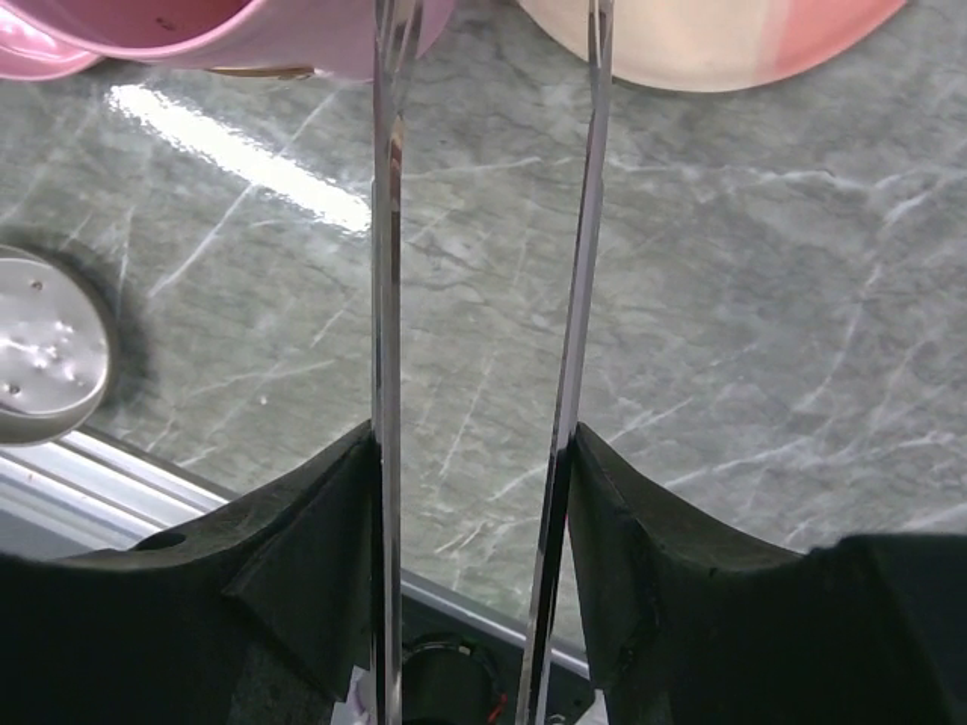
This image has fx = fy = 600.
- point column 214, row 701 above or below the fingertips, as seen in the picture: Below.
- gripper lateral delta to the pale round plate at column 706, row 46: Right 9.4cm.
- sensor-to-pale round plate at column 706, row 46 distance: 25.1cm.
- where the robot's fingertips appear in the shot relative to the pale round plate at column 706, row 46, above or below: Below.
